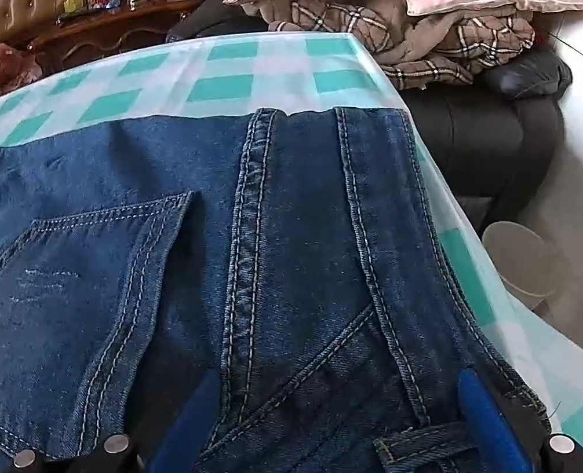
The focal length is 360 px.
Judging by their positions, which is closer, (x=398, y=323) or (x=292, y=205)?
(x=398, y=323)

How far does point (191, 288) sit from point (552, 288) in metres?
0.89

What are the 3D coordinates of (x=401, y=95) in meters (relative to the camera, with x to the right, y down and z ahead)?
(0.200, -0.278, 0.629)

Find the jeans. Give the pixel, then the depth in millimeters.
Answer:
(109,256), 138 millimeters

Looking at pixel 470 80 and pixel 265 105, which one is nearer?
pixel 265 105

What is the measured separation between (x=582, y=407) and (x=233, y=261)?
20.9 cm

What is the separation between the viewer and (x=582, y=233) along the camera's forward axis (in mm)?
649

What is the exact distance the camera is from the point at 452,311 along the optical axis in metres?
0.12

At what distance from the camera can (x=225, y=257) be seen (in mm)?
131

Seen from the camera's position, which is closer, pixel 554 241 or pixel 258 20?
pixel 258 20

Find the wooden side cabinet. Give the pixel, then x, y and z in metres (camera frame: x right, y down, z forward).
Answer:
(109, 26), at (-0.562, -0.637, 0.836)

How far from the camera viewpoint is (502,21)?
552 mm

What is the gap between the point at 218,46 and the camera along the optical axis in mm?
396

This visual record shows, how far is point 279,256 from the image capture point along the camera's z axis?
12.9cm

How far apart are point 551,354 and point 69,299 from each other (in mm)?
287

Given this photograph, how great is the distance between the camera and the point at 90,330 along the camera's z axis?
115 mm

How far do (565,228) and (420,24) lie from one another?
604 mm

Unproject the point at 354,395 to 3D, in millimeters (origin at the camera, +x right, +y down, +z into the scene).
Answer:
(19, 49, 101)

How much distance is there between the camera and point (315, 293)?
122 mm
